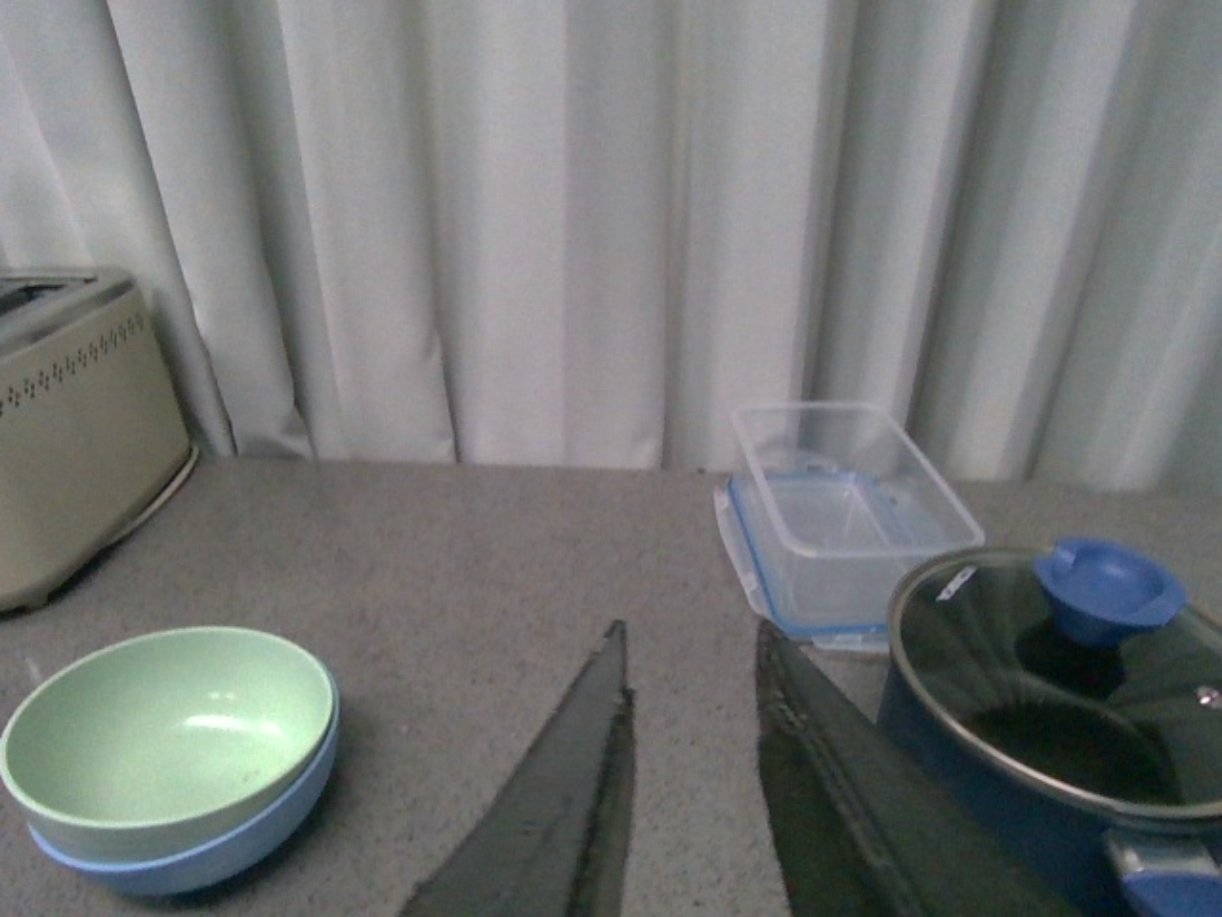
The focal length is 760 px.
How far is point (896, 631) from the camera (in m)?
0.375
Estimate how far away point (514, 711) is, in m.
0.448
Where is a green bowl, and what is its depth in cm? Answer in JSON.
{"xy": [172, 734], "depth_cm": 40.0}
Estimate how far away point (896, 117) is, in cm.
56.3
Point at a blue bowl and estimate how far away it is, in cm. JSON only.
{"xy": [239, 849], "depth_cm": 32.3}
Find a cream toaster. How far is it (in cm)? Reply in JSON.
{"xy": [96, 447], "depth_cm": 56.3}
